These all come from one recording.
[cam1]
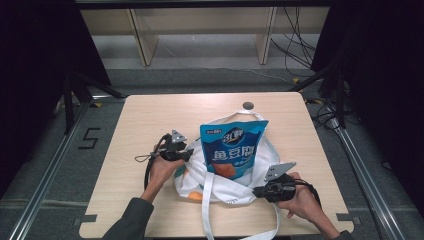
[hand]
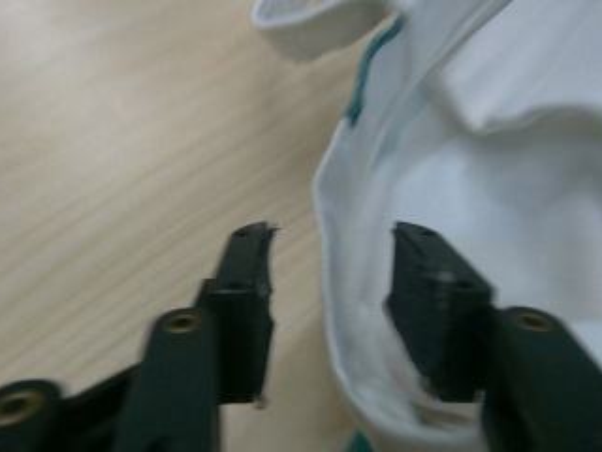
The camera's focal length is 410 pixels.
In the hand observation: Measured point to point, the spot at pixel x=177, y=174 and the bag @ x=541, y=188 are fifteen centimetres apart.
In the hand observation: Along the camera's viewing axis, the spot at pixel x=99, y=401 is six centimetres out.
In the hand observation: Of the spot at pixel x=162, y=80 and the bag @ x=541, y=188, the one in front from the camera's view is the bag @ x=541, y=188.
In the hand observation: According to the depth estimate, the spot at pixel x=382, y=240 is fourteen centimetres from the camera.
